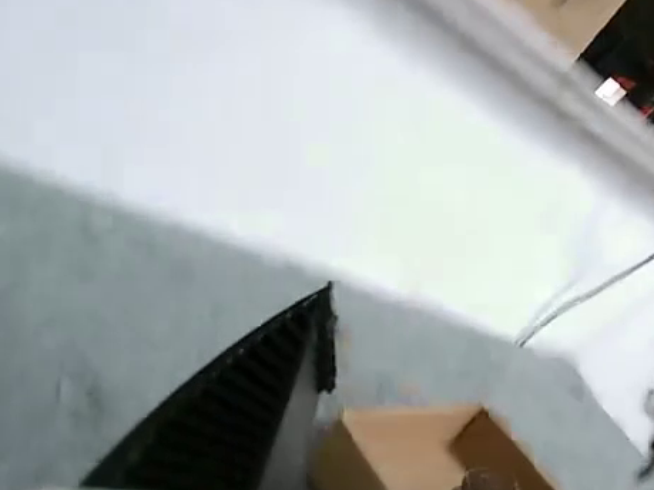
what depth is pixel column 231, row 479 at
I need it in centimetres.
8.7
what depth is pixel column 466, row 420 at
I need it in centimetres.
43.0
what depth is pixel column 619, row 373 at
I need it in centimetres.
83.0
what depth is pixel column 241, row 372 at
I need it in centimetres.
10.7
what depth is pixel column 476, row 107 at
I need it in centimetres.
51.1
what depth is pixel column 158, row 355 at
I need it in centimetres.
33.9
